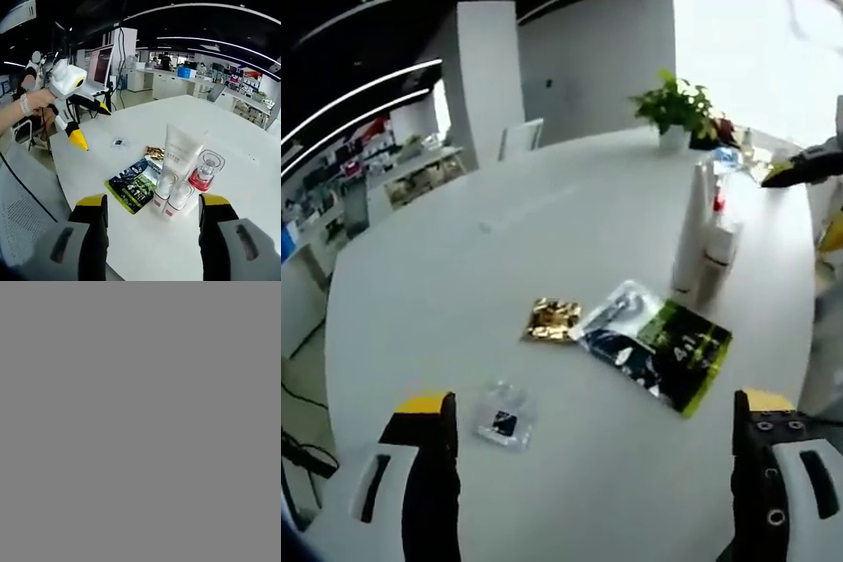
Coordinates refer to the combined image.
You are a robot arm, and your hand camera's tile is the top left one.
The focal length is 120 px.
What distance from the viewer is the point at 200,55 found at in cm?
413.5

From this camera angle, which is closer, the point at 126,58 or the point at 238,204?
the point at 238,204

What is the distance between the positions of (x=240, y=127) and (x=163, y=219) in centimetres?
73.7

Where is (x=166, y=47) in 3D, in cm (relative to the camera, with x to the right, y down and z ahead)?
(107.3, -434.5, 443.7)

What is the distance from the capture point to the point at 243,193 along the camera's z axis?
24.6 centimetres

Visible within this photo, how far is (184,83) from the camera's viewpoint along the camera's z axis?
2.437m

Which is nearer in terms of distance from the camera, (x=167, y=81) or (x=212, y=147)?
(x=212, y=147)

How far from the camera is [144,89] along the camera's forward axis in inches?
144.30

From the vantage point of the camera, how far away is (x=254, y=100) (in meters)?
1.833

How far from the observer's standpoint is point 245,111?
9.198ft

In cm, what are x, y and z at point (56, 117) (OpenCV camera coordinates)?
(-16.5, -4.3, 19.8)

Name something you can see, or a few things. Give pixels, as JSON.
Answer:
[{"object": "clear red-based bottle", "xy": [205, 171]}]

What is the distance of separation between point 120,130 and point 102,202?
431mm

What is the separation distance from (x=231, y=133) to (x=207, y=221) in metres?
0.655

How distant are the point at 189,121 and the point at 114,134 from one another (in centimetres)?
38.4

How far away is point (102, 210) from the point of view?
8.1cm

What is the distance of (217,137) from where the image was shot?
1.594 feet

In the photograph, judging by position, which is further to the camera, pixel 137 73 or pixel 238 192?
pixel 137 73
